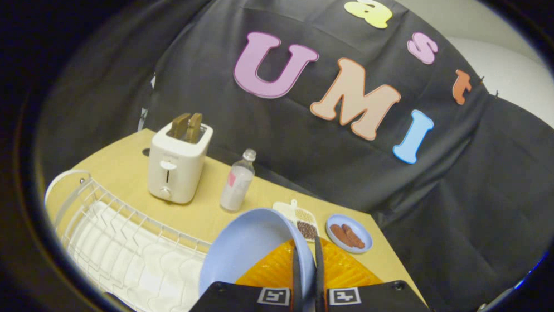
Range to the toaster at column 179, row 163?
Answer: 36.5 centimeters
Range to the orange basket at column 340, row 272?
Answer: 7.9 centimeters
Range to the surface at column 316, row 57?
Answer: 63.1 centimeters
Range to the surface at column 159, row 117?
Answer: 71.3 centimeters
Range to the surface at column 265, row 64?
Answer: 65.8 centimeters
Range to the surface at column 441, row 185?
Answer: 74.8 centimeters
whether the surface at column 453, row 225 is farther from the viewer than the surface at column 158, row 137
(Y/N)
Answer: Y
